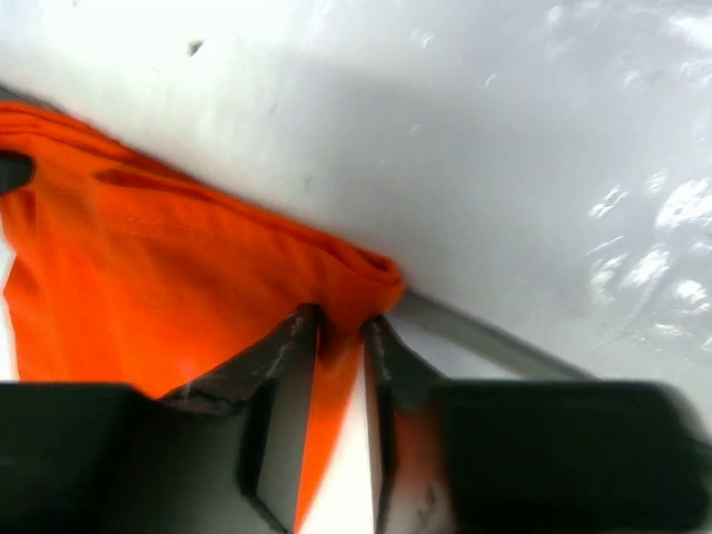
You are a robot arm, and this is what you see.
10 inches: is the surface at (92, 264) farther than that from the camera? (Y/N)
N.

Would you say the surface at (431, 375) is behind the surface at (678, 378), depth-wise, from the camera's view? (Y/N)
N.

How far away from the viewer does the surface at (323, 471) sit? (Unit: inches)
7.2 inches.

